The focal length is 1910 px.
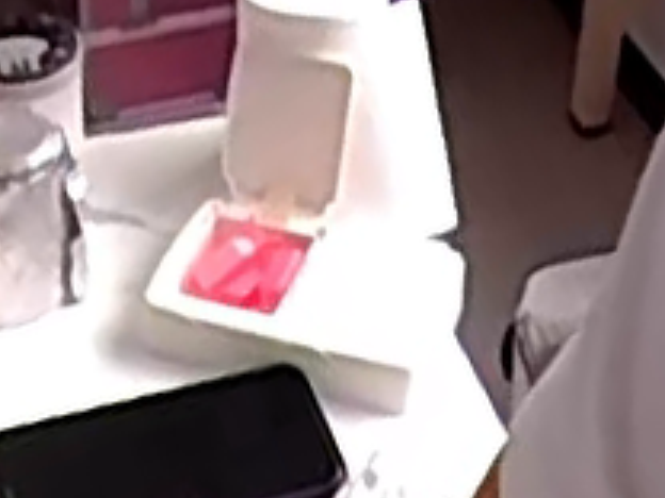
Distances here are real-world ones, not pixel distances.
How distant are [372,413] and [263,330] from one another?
63 mm

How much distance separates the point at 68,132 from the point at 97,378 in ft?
0.410

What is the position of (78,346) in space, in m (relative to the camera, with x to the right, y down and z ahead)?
(-0.121, 0.046, 0.906)

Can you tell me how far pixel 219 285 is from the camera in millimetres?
919

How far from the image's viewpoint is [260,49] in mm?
949

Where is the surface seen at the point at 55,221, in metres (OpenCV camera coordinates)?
(-0.130, -0.013, 0.898)

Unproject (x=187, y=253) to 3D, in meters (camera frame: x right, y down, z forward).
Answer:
(-0.071, 0.002, 0.929)

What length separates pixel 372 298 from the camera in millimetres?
918

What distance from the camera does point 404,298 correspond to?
92.3 cm

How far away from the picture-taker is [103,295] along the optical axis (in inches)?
36.66

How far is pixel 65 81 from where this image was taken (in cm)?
92.9

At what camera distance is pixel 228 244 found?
0.935m

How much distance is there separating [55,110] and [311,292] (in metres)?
0.153

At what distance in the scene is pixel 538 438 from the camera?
0.393 meters

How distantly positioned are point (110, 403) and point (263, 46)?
0.203m

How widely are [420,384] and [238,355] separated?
0.085 metres

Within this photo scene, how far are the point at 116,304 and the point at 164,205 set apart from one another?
0.099m

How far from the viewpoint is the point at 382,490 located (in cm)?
81.5
